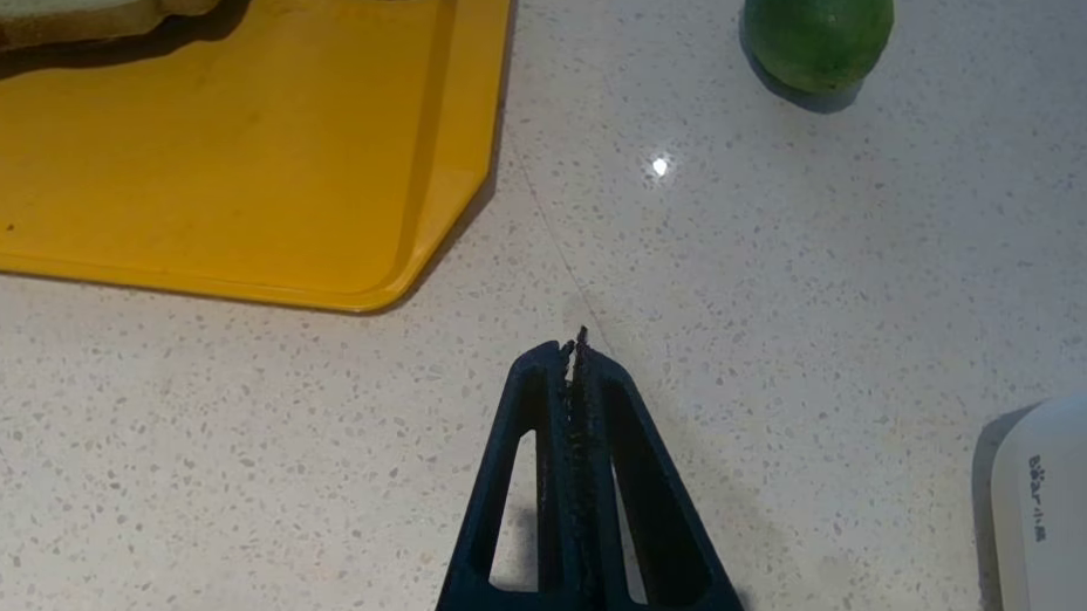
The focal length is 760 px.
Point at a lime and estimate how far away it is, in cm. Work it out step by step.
Position in the image: (814, 23)
Edges: (746, 39), (887, 39)
Size in the image = 887 - 746 = 141 px
Physical size ~ 6.4 cm
Distance from the camera = focal length * physical size / size in the image = 760 * 6.4 / 141 = 34.5 cm
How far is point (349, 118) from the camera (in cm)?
37.8
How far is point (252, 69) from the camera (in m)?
0.38
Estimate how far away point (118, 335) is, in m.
0.34
